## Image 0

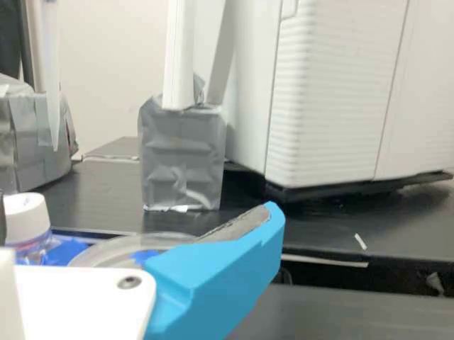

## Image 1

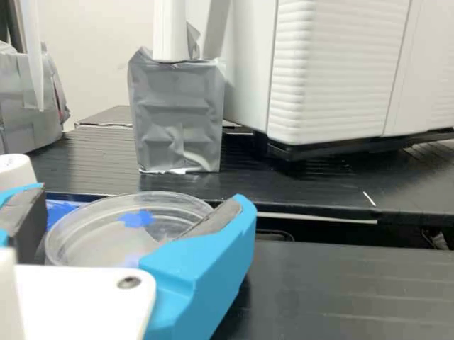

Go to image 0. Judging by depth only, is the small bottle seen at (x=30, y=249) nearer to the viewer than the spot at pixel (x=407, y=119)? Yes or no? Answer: Yes
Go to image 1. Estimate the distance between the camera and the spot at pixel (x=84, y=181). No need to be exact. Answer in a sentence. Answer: From the look of it, the spot at pixel (x=84, y=181) is 0.31 meters from the camera.
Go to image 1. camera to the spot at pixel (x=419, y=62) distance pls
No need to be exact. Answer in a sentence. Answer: The depth of the spot at pixel (x=419, y=62) is 0.34 meters.
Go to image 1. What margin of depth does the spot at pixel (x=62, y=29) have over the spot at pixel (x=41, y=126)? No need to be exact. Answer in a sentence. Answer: The spot at pixel (x=62, y=29) sits deeper in the scene than the spot at pixel (x=41, y=126), by 0.58 meters.
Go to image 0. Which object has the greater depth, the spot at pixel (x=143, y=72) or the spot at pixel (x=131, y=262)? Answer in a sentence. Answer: Looking at the spot at pixel (x=143, y=72) and the spot at pixel (x=131, y=262), the one further back is the spot at pixel (x=143, y=72).
